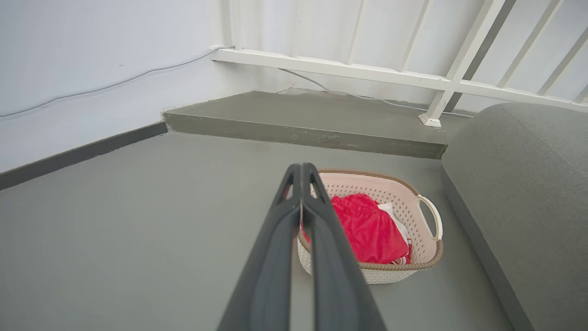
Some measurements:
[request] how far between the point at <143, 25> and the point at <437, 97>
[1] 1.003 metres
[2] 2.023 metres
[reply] [1]
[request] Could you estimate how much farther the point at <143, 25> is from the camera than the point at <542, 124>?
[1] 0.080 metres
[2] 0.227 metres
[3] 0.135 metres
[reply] [3]
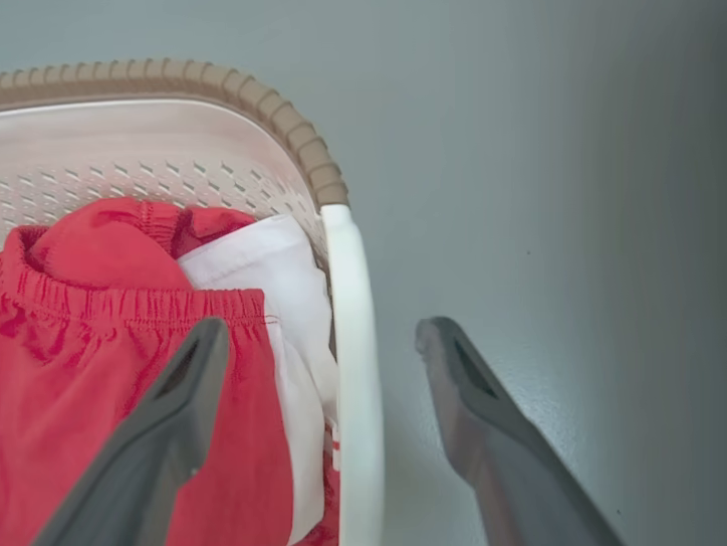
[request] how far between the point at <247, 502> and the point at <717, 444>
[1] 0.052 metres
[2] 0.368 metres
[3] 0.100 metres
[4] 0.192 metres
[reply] [4]
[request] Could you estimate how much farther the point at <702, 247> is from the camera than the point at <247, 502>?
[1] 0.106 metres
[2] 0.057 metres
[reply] [2]
